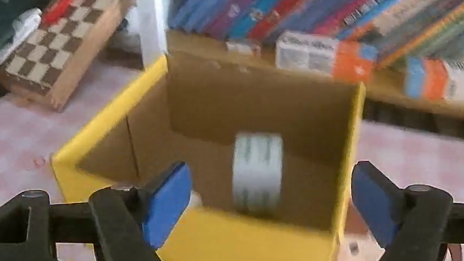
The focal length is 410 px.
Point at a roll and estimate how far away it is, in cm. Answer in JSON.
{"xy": [258, 173], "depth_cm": 36.3}
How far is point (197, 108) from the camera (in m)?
0.492
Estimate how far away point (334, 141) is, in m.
0.457
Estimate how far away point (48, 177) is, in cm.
43.4
